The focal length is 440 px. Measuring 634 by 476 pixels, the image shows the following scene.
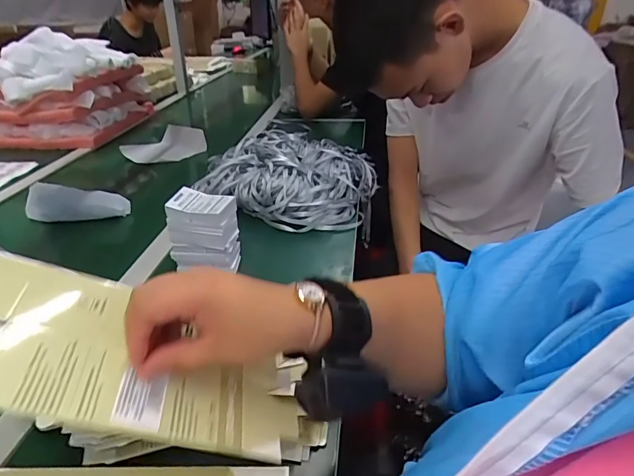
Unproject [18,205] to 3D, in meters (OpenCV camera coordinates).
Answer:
(-0.588, -0.064, 0.828)

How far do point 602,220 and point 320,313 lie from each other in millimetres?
177

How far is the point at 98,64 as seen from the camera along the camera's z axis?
133.8cm

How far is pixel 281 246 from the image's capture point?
2.478 ft

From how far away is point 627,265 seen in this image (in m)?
0.23

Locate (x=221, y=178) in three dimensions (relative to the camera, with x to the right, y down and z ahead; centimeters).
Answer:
(-19.9, -12.3, 91.0)

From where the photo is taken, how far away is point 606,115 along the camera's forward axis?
74.2 cm

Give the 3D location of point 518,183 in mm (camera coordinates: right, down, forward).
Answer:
(380, -104, 873)

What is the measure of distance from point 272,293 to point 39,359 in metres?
0.15

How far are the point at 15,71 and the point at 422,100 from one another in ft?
3.76

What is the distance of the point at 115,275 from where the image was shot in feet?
3.04

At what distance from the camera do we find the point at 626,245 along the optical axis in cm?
23.8

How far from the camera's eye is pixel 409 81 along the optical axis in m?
0.74

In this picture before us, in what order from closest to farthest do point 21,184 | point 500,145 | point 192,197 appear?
1. point 192,197
2. point 500,145
3. point 21,184

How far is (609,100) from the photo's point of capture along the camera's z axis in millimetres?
734

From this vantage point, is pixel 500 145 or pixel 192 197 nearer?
pixel 192 197

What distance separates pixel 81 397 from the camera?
257mm

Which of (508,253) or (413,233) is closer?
(508,253)

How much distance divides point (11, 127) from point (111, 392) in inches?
53.72

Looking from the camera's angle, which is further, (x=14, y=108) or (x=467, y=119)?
(x=14, y=108)

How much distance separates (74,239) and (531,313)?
2.800 feet

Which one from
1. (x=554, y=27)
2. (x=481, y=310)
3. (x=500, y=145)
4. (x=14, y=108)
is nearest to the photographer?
(x=481, y=310)

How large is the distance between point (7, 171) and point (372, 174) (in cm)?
92.2
